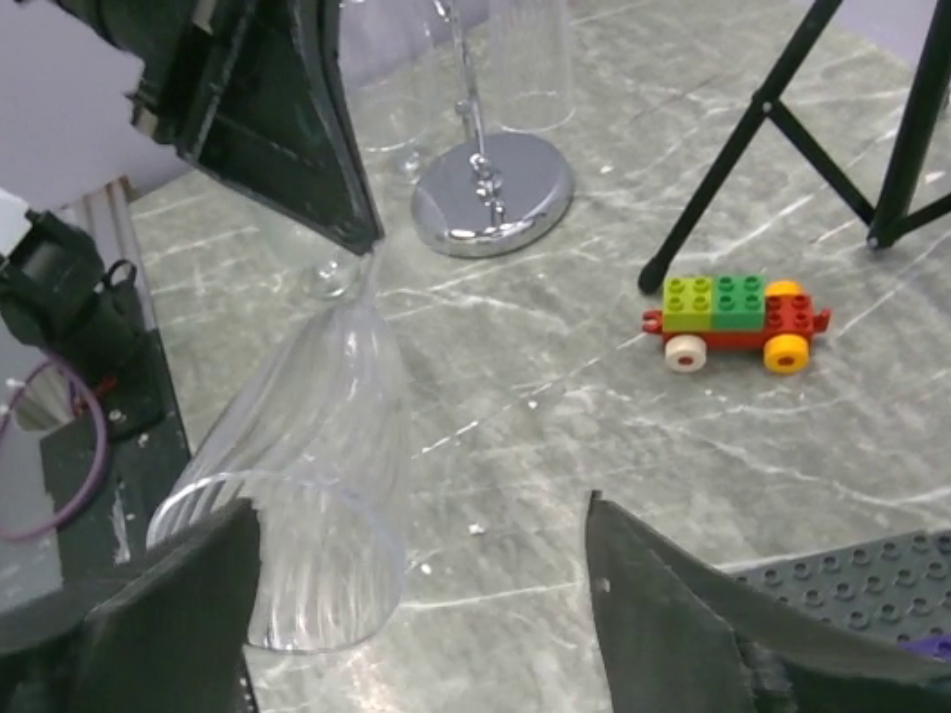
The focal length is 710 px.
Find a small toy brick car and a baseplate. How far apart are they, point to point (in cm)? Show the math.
Small toy brick car: at (728, 314), depth ~ 46.3 cm
Baseplate: at (892, 587), depth ~ 37.6 cm
Gap in the image plane ~ 16.8 cm
Depth gap = 46.3 - 37.6 = 8.7 cm
Straight-line distance = sqrt(gap in the image plane**2 + depth gap**2) = sqrt(16.8**2 + 8.7**2) = 18.9 cm
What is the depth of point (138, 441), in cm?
59.6
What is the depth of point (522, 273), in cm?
59.1
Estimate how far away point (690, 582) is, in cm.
9.8
